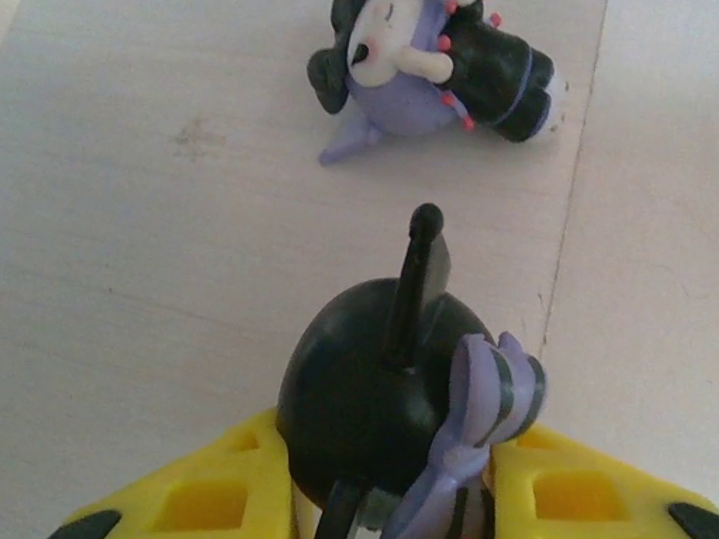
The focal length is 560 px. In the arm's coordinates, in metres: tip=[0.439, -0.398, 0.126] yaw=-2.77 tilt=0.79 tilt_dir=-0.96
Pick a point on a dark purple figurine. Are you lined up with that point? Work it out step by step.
Dark purple figurine: at (356, 386)
Going straight down, the gripper lands at: (394, 449)
Error right in the image ≈ 0.000 m
Error up in the image ≈ 0.009 m
Image right, in the arm's axes = (cos(yaw), sin(yaw)) = (cos(-2.77), sin(-2.77)) = (-0.932, -0.363)
Image up, in the arm's axes = (-sin(yaw), cos(yaw)) = (0.363, -0.932)
Move = error right × image right + error up × image up = 0.000 × (-0.932, -0.363) + 0.009 × (0.363, -0.932) = (0.003, -0.008) m
Goal = tip + move = (0.439, -0.398) + (0.003, -0.008) = (0.442, -0.406) m
Distance to move = √(0.003² + (-0.008)²) = 0.009 m
Lined up (within 0.02 m)? 0.009 < 0.02, so yes
